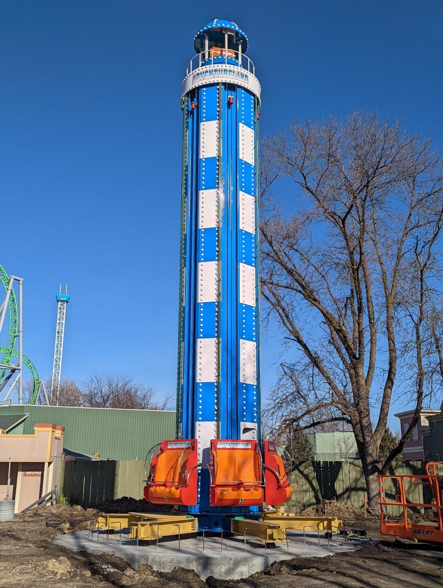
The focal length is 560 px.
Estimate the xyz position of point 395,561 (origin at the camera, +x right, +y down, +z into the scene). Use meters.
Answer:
(3.42, 5.26, 10.96)

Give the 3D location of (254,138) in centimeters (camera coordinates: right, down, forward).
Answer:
(106, -494, 1766)

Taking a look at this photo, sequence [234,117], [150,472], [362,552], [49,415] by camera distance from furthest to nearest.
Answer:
[49,415], [234,117], [150,472], [362,552]

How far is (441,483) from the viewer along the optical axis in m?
13.0

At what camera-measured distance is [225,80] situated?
56.7 ft

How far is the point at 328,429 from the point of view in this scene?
24.2m

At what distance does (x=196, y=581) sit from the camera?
33.8 ft

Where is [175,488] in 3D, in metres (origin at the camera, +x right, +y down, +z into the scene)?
(-1.14, 4.78, 13.68)

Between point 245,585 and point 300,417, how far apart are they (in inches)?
458

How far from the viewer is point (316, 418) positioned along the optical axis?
2133 centimetres

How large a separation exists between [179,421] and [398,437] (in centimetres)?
6019

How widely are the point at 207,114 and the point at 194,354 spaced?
7.43 m

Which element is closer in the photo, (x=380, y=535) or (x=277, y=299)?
(x=380, y=535)

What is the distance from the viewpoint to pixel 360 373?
827 inches

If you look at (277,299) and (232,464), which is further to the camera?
(277,299)

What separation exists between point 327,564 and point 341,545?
2.10 m

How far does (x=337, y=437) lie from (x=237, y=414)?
2262 inches

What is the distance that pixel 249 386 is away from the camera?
15344mm

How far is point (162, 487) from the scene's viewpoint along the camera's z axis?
13.9 meters

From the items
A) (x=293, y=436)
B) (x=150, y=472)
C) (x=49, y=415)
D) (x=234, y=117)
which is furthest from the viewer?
(x=49, y=415)

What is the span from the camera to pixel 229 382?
15156 mm

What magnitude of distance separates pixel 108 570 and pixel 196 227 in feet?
30.8
